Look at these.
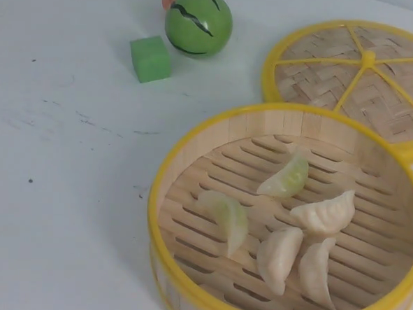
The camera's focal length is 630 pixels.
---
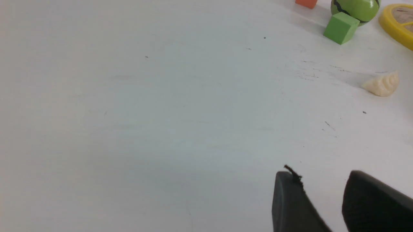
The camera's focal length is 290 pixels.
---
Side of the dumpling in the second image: right.
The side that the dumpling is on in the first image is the right.
